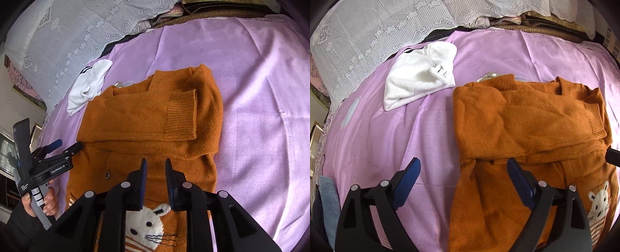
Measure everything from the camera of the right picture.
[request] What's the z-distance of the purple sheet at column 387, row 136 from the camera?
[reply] 20.0 centimetres
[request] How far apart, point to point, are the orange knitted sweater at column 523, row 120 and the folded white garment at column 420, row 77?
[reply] 21.1 centimetres
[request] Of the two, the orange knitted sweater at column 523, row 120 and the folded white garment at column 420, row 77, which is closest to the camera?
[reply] The orange knitted sweater
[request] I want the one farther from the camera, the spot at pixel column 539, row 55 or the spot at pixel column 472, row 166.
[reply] The spot at pixel column 539, row 55
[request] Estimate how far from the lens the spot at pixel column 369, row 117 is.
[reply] 24.5 centimetres
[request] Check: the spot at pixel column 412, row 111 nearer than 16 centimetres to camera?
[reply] No
